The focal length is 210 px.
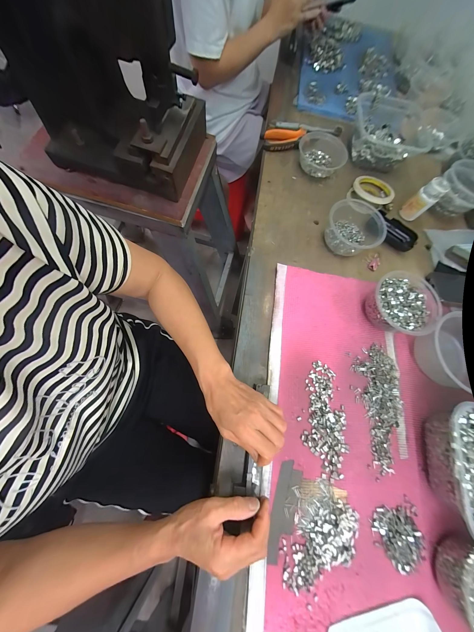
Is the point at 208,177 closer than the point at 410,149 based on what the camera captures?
No

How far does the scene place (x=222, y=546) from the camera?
0.765ft

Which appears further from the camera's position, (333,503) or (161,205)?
(161,205)

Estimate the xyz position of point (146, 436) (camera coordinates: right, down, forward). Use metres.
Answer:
(-0.214, 0.286, 0.498)

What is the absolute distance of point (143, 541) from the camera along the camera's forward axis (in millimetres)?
255

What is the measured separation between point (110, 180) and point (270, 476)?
670 millimetres

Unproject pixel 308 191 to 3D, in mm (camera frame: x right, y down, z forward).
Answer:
(174, -303, 509)

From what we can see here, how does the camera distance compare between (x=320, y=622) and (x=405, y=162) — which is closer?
(x=320, y=622)

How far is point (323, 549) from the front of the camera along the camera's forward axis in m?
0.289

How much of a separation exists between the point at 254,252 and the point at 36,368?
37.8cm

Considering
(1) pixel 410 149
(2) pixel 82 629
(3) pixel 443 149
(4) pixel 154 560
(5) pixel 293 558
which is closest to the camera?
(4) pixel 154 560

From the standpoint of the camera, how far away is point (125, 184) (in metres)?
0.484

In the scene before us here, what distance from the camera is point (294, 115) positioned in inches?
22.07

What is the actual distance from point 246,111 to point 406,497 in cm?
109.7

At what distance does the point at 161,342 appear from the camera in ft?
1.695

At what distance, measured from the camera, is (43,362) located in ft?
0.647

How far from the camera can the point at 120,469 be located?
1.471 feet

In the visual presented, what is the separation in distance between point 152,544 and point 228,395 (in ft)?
0.624

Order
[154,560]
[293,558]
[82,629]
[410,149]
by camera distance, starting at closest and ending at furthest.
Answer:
[154,560] → [293,558] → [82,629] → [410,149]

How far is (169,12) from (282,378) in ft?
1.946

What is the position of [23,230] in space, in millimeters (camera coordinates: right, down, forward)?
(-166, -66, 163)

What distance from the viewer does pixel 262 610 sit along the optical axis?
0.266 meters

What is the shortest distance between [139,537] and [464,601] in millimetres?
404
